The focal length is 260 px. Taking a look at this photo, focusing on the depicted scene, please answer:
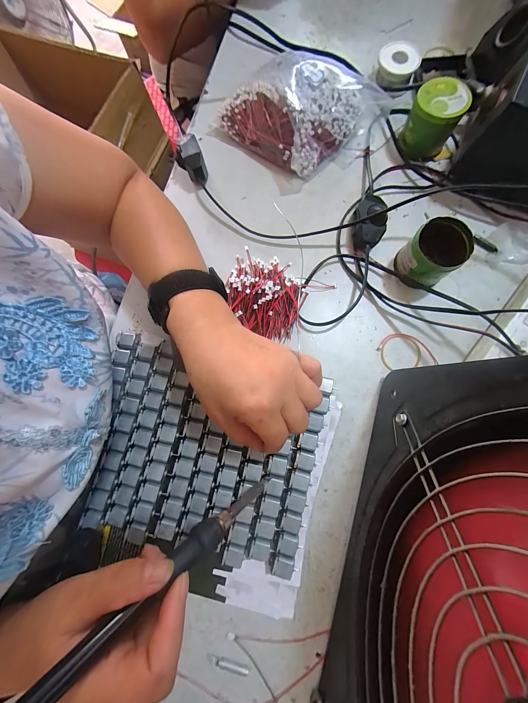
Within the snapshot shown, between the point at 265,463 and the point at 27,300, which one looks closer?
the point at 27,300

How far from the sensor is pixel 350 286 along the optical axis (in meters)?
0.309

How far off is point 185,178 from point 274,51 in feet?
0.763

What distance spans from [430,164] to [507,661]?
45.2cm

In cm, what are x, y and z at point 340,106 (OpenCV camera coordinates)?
(8.9, -28.8, 30.3)

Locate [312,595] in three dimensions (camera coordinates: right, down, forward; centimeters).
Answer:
(4.8, 24.1, 25.5)

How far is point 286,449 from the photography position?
10.42 inches

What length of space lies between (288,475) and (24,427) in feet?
0.715

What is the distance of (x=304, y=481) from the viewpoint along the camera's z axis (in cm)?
25.7

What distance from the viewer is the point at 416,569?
172mm

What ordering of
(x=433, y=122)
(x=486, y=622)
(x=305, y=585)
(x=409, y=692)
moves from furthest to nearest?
1. (x=433, y=122)
2. (x=305, y=585)
3. (x=409, y=692)
4. (x=486, y=622)

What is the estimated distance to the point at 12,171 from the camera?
0.157 m

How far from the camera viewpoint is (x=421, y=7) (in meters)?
0.383

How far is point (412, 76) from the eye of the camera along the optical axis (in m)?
0.338

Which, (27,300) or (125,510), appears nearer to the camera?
(27,300)

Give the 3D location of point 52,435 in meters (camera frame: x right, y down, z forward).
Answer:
(-0.142, 0.056, 0.173)

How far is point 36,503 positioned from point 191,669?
229 millimetres

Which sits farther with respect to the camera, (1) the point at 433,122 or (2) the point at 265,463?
(1) the point at 433,122

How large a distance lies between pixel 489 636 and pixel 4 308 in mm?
311

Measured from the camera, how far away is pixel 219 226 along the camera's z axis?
33.0cm

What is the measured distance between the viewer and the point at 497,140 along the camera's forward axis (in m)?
0.268

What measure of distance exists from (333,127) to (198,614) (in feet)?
1.819

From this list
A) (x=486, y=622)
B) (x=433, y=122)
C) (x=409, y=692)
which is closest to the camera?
(x=486, y=622)
